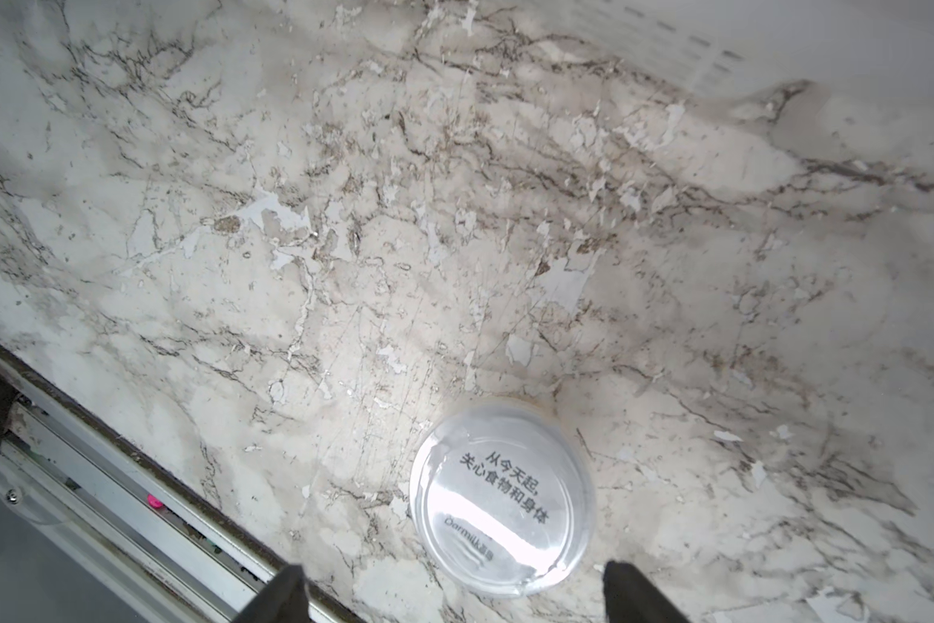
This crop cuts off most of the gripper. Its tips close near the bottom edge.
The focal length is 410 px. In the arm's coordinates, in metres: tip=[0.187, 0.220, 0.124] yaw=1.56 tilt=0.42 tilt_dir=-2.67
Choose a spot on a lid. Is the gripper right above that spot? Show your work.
Lid: at (502, 488)
Where the gripper would land: (482, 485)
Offset right in the picture ≈ 0.007 m
Offset up in the picture ≈ -0.001 m
Picture right, in the arm's axes = (cos(yaw), sin(yaw)) = (cos(1.56), sin(1.56)) = (0.011, 1.000)
Picture up, in the arm's axes = (-sin(yaw), cos(yaw)) = (-1.000, 0.011)
Move = offset right × picture right + offset up × picture up = 0.007 × (0.011, 1.000) + (-0.001) × (-1.000, 0.011) = (0.001, 0.007) m
Goal = tip + move = (0.187, 0.220) + (0.001, 0.007) = (0.188, 0.227) m
Length of the move = √(0.001² + 0.007²) = 0.007 m
Lined up (within 0.02 m)? 0.007 < 0.02, so yes
